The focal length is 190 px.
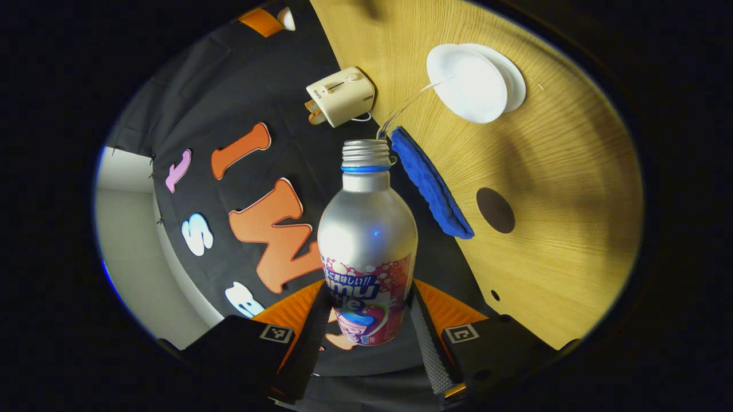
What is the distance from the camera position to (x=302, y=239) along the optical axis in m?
0.58

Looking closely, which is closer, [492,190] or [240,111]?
[492,190]

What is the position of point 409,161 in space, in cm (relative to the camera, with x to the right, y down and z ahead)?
(12.1, -15.2, 49.3)

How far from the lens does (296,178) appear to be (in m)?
0.55

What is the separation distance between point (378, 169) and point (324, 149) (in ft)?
1.66

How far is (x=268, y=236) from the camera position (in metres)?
0.57

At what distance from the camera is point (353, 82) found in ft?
1.18

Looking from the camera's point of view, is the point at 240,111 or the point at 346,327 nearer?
the point at 346,327

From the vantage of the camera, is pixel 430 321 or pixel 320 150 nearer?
pixel 430 321

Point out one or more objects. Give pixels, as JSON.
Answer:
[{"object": "water bottle", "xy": [367, 240]}]

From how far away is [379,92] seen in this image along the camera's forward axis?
0.39 meters

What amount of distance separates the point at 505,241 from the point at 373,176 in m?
0.31

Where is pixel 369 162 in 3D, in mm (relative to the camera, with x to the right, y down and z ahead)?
(1, -27, 93)

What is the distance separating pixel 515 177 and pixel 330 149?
1.672ft

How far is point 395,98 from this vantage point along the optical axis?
0.35 meters

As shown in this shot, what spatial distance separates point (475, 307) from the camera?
0.55 metres

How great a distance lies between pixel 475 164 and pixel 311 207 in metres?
0.48

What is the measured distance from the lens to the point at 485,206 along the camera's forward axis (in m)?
0.28
